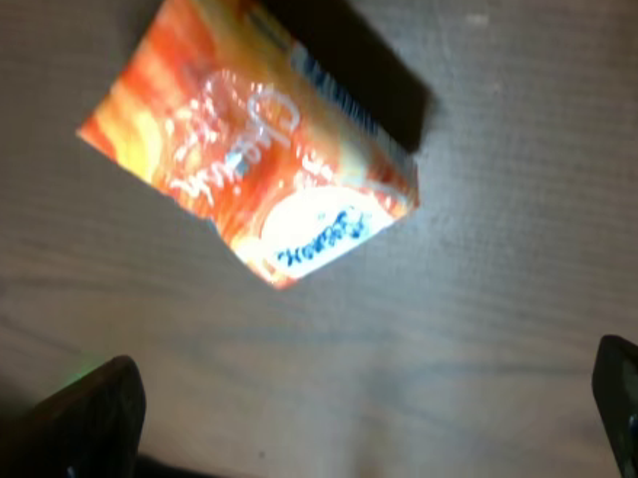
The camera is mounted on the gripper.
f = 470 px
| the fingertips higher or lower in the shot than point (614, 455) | higher |
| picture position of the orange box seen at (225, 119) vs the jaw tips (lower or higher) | higher |
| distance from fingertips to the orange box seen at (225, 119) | 6.3 cm |
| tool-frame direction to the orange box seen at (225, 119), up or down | up |
